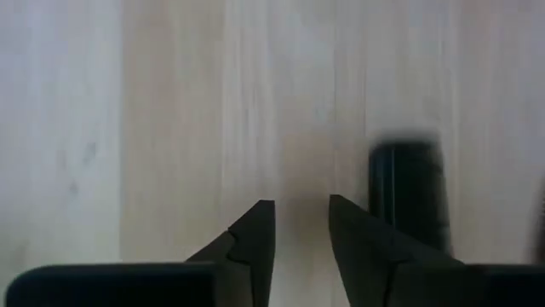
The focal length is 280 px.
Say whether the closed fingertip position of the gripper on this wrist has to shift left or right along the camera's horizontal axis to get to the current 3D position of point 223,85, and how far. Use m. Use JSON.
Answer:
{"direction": "left", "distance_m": 0.031}

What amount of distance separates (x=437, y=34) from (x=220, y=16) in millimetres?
82

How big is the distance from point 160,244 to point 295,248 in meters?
0.056

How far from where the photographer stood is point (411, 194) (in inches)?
3.99

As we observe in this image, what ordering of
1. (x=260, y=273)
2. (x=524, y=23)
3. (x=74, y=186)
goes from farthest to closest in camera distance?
(x=74, y=186) > (x=524, y=23) > (x=260, y=273)

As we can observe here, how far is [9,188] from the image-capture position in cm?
12.1

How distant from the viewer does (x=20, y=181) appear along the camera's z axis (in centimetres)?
12.0

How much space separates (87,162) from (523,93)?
17.2cm

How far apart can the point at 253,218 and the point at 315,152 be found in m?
0.038

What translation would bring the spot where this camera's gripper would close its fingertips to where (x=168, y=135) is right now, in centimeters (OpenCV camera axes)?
(-5.4, -2.8, 0.3)

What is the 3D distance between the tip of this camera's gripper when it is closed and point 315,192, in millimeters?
8

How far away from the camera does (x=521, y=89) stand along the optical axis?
98 millimetres

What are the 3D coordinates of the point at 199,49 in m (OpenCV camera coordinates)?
(-0.030, -0.043, 0.110)

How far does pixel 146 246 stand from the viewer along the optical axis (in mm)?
114

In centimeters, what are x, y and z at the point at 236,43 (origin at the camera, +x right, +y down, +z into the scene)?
(-1.5, -4.4, 10.9)

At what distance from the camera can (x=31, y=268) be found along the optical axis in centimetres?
12.0

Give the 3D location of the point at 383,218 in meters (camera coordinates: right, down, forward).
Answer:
(0.040, 0.023, 0.102)

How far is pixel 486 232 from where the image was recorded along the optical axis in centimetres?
10.0

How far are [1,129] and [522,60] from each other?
21.2 cm

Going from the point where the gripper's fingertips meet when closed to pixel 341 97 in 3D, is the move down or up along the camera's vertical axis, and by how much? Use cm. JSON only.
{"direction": "up", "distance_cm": 4.1}

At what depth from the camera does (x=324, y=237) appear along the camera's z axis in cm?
10.6

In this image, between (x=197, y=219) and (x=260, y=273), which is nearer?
(x=260, y=273)

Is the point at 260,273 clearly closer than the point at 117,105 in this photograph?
Yes

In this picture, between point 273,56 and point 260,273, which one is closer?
point 260,273

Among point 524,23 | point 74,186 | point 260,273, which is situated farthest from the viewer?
point 74,186

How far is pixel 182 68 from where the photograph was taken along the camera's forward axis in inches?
4.38

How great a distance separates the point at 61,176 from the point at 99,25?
0.067m
